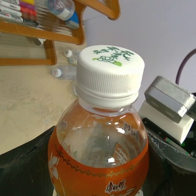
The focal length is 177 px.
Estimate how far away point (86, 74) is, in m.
0.09
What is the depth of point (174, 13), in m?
0.74
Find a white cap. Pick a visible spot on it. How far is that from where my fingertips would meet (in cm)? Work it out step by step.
Where the fingertips would meet: pixel (99, 128), depth ~ 14.8 cm
White cap: pixel (111, 67), depth ~ 8.2 cm
Ahead = object depth - fingertip depth = 8.2 - 14.8 = -6.6 cm
Right of the fingertips ~ 0.9 cm
Down from the fingertips ~ -3.9 cm
Total distance = sqrt(ahead**2 + right**2 + down**2) = sqrt((-6.6)**2 + 0.9**2 + (-3.9)**2) = 7.7 cm
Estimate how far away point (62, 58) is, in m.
0.72
